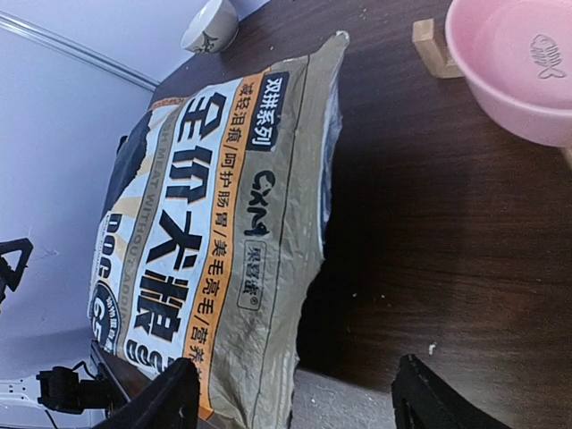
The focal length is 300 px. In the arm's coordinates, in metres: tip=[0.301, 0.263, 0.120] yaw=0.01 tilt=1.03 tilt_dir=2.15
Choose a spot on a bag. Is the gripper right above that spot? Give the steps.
Bag: pixel (207, 261)
Spot straight below the gripper: (412, 347)
Gap right in the picture ≈ -0.083 m
Gap up in the picture ≈ 0.056 m
Picture right, in the arm's axes = (cos(yaw), sin(yaw)) = (cos(0.01), sin(0.01)) = (1.000, 0.010)
Picture up, in the arm's axes = (-sin(yaw), cos(yaw)) = (-0.010, 1.000)
Move = gap right · picture right + gap up · picture up = -0.083 · (1.000, 0.010) + 0.056 · (-0.010, 1.000) = (-0.084, 0.055) m
New position = tip + move = (0.301, 0.263) + (-0.084, 0.055) = (0.217, 0.318) m
Distance to move = √((-0.084)² + 0.055²) = 0.100 m
Lined up (within 0.02 m)? 0.100 ≥ 0.02, so no
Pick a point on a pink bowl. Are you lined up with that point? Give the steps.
Pink bowl: pixel (509, 45)
Spot straight below the gripper: (412, 347)
Gap right in the picture ≈ 0.117 m
Gap up in the picture ≈ 0.163 m
Picture right, in the arm's axes = (cos(yaw), sin(yaw)) = (cos(0.01), sin(0.01)) = (1.000, 0.010)
Picture up, in the arm's axes = (-sin(yaw), cos(yaw)) = (-0.010, 1.000)
Move = gap right · picture right + gap up · picture up = 0.117 · (1.000, 0.010) + 0.163 · (-0.010, 1.000) = (0.115, 0.164) m
New position = tip + move = (0.301, 0.263) + (0.115, 0.164) = (0.416, 0.427) m
Distance to move = √(0.115² + 0.164²) = 0.200 m
Lined up (within 0.02 m)? 0.200 ≥ 0.02, so no
